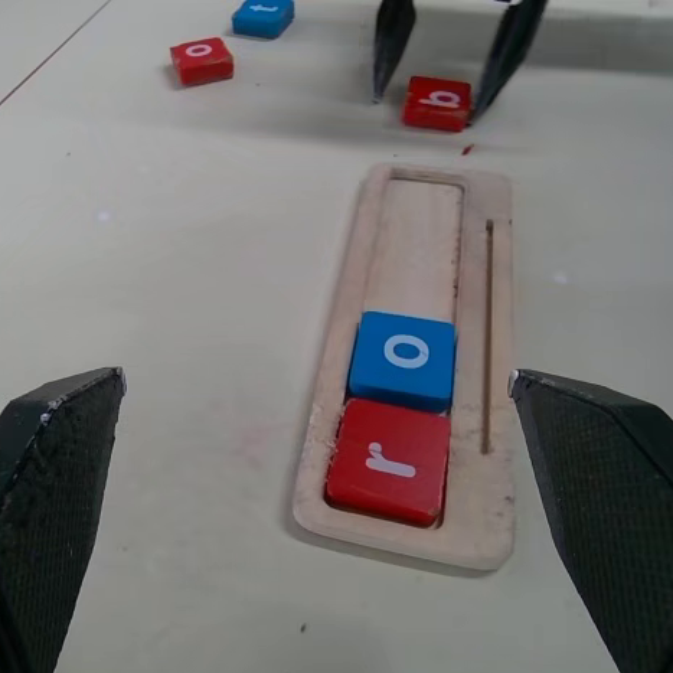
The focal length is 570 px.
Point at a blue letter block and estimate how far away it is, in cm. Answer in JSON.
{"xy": [402, 363], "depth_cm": 17.9}
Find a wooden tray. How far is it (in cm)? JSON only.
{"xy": [431, 251], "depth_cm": 22.0}
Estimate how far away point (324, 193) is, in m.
0.246
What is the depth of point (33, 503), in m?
0.067
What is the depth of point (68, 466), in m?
0.077
